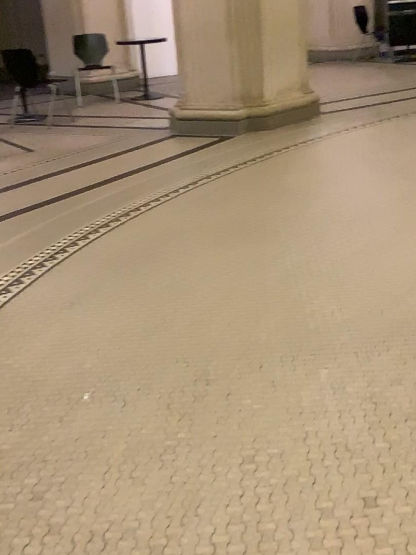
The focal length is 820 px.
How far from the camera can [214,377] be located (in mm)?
2930

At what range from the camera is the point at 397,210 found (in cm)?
476

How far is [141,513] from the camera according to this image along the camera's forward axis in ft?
7.18

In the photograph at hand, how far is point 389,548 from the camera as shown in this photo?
77.8 inches

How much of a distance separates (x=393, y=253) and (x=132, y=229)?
5.05 ft

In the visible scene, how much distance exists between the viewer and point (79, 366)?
10.2ft

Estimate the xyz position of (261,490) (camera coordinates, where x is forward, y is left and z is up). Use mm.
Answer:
(2247, -146, -583)

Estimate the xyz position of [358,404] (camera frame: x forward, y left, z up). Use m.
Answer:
(2.67, -0.49, -0.41)

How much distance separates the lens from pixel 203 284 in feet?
12.6

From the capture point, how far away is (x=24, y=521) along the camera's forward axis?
2.19 meters

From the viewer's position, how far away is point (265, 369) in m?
2.95

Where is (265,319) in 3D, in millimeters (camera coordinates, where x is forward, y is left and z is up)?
(3388, -236, -172)

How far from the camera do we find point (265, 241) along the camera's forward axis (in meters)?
4.38
